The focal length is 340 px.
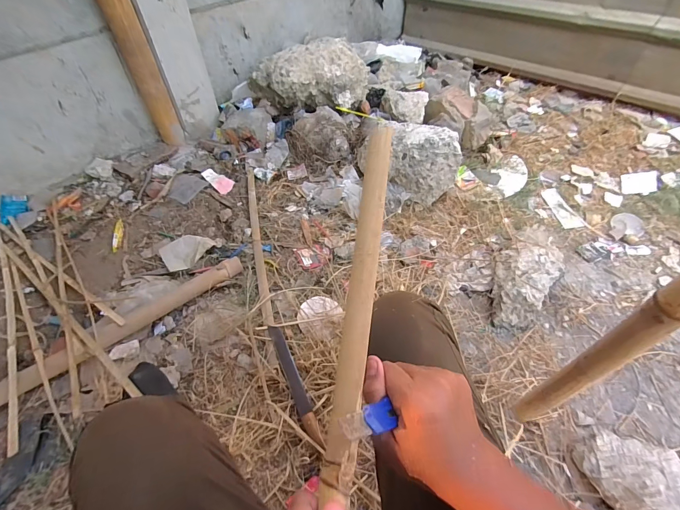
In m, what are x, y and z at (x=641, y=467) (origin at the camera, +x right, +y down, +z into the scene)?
(0.565, 0.398, 0.631)

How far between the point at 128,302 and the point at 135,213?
376mm

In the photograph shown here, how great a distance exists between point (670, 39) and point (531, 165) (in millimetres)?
672

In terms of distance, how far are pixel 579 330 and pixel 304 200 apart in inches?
35.99

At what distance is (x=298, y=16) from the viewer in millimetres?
1472

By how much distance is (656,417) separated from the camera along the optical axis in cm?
75.5

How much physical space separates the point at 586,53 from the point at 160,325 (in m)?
1.984

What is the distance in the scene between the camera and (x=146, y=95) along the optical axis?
121.0 centimetres

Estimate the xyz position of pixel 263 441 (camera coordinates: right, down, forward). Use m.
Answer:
(-0.158, 0.387, 0.699)

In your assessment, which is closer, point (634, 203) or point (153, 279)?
point (153, 279)

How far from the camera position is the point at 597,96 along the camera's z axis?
149.5 centimetres

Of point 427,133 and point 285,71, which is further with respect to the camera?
point 285,71

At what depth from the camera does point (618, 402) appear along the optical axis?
2.557 feet

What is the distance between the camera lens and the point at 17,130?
3.392 ft

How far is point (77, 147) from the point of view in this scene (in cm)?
118.1

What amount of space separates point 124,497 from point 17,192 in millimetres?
1285

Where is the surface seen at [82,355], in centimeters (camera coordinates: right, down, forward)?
(-59.4, 23.2, 77.8)

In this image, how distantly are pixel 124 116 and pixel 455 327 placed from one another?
1.341 metres

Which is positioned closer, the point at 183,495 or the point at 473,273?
the point at 183,495

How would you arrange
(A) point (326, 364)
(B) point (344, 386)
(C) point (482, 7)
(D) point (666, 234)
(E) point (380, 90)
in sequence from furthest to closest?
1. (C) point (482, 7)
2. (E) point (380, 90)
3. (D) point (666, 234)
4. (A) point (326, 364)
5. (B) point (344, 386)

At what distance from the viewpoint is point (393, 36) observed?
192.9cm

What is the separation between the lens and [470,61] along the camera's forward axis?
5.821ft

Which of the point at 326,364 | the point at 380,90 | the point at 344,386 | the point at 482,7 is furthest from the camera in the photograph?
the point at 482,7
